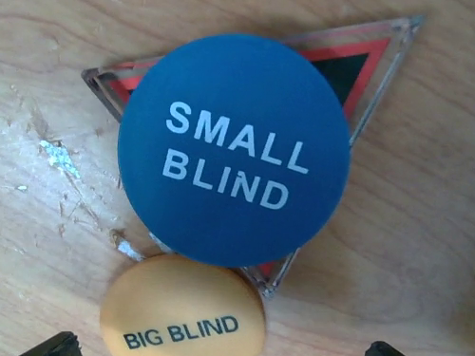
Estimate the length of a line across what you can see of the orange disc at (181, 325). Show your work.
Actual size ≈ 4.7 cm
Edges: (104, 304), (261, 347)
Size in the image = √((261 − 104)² + (347 − 304)²) = 163 px
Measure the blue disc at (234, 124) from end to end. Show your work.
Actual size ≈ 4.8 cm
Edges: (234, 34), (234, 266)
Size in the image = 266 − 34 = 232 px
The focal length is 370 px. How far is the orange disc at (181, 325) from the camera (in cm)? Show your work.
Distance from the camera = focal length × actual size / size in the image = 370 × 4.7 / 163 = 10.7 cm
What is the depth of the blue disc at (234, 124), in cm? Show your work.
Distance from the camera = focal length × actual size / size in the image = 370 × 4.8 / 232 = 7.7 cm
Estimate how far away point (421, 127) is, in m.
0.084
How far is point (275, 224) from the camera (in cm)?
8.1
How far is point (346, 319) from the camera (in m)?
0.106
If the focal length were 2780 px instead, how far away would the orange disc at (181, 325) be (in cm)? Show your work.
Distance from the camera = focal length × actual size / size in the image = 2780 × 4.7 / 163 = 80.2 cm
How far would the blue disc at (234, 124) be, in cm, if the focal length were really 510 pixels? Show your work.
Distance from the camera = focal length × actual size / size in the image = 510 × 4.8 / 232 = 10.6 cm
